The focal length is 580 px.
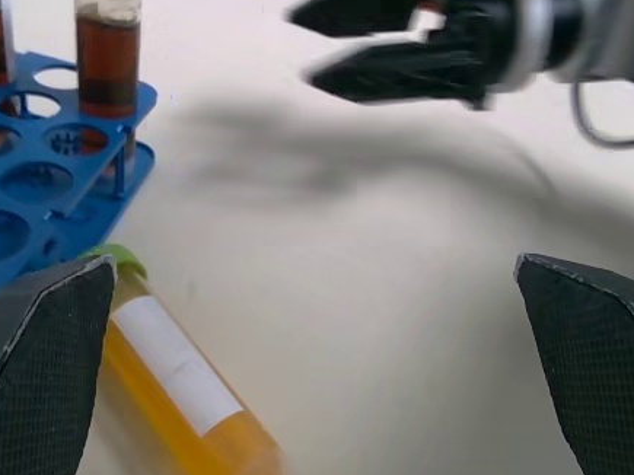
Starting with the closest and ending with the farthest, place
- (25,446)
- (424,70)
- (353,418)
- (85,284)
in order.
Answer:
(25,446), (85,284), (353,418), (424,70)

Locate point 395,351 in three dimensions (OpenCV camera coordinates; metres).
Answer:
(0.033, 0.049, 0.250)

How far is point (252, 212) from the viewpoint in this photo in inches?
11.96

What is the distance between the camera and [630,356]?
0.248 feet

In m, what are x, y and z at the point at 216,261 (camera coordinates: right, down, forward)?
(-0.048, 0.012, 0.268)

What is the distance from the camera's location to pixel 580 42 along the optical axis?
304 millimetres

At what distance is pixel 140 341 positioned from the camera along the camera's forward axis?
0.642 ft

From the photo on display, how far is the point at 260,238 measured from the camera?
28.8cm

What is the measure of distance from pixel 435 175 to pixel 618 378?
0.30m

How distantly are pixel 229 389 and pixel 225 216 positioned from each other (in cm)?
12.1

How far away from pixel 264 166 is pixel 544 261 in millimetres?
254

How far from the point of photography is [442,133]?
0.42 meters

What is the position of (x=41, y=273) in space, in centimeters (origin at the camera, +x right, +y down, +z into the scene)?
(-4.1, 0.5, 8.1)

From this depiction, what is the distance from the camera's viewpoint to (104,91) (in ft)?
0.84

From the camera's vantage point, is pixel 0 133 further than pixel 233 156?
No

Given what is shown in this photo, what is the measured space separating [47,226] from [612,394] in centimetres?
18.5

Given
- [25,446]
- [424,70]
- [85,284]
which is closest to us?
[25,446]

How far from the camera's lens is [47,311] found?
70 mm

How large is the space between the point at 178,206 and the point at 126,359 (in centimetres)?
11.6

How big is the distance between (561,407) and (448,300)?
0.19 meters

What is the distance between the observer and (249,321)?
244 millimetres

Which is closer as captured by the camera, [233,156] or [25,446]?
[25,446]
